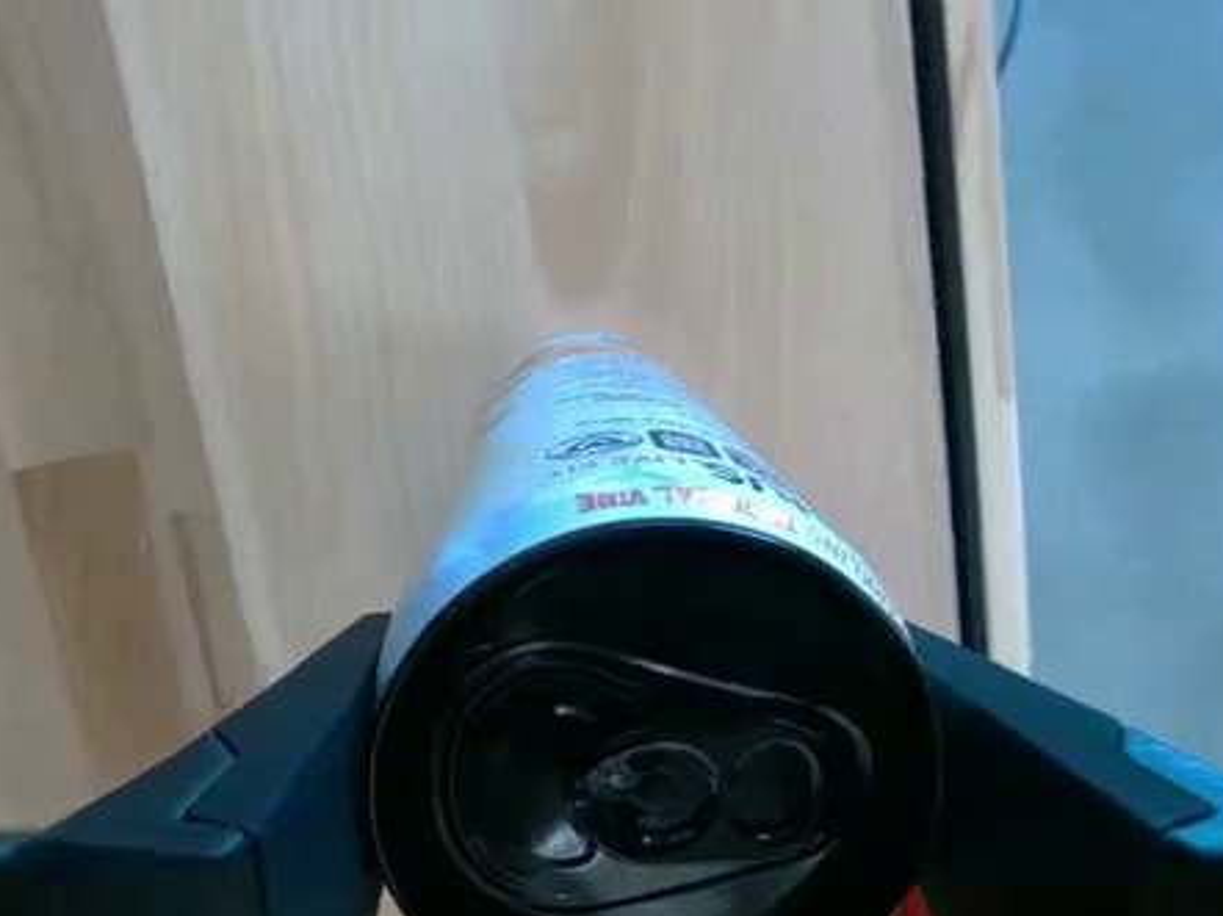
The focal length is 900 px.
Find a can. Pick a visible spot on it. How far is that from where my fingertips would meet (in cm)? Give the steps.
Where the fingertips would meet: pixel (657, 654), depth: about 10.9 cm
Can: pixel (654, 770), depth: about 8.4 cm
Forward = object depth - fingertip depth = 8.4 - 10.9 = -2.5 cm
Right of the fingertips: about -0.3 cm
Down from the fingertips: about 0.7 cm
Distance = sqrt(forward^2 + right^2 + down^2) = sqrt((-2.5)^2 + (-0.3)^2 + 0.7^2) = 2.6 cm
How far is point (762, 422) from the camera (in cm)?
24.5
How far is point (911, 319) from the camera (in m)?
0.244
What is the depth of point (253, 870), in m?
0.061
